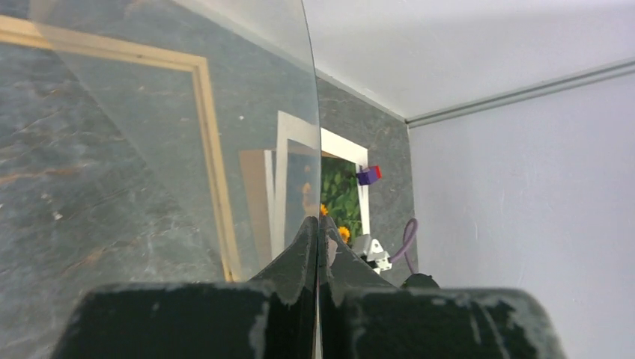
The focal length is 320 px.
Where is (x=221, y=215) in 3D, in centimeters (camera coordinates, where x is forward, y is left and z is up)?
(49.1, 15.4, -5.2)

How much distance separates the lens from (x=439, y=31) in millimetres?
619

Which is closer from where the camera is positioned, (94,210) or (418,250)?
(94,210)

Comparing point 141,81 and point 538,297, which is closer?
point 141,81

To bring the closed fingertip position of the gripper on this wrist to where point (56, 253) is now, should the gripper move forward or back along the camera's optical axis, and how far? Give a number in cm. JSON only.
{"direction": "forward", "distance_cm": 18.8}

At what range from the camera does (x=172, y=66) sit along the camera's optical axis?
0.458m

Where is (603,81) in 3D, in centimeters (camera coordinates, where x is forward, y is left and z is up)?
(77.3, -67.8, 23.9)

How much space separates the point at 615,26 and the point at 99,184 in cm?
91.1

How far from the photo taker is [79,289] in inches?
13.71

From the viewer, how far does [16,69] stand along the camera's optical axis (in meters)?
0.331

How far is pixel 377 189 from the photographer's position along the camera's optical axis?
2.777 ft

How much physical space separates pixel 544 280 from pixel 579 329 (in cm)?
12.0

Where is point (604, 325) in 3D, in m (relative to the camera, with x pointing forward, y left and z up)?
(0.719, -0.632, -0.326)

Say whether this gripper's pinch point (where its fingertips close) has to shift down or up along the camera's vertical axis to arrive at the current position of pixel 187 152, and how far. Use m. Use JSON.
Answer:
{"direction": "up", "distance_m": 0.058}

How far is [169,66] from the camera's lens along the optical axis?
17.96 inches

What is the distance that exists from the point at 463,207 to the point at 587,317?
0.371 m

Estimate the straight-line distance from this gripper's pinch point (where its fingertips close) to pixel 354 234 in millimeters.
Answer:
606

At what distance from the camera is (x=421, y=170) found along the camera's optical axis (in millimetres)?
1037

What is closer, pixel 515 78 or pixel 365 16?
pixel 365 16

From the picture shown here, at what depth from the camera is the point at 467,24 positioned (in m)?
0.602

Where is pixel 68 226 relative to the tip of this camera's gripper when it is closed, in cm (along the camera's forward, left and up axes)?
(19.8, 27.4, -3.2)

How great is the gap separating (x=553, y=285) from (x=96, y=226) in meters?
0.946

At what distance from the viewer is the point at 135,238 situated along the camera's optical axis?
1.300 feet

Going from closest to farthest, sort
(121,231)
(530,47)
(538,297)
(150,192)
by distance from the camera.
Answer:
(121,231) → (150,192) → (530,47) → (538,297)

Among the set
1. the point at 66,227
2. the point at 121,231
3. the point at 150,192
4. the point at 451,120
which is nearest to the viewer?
the point at 66,227

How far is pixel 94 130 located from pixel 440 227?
0.889 m

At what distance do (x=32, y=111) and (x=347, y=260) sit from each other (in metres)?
0.409
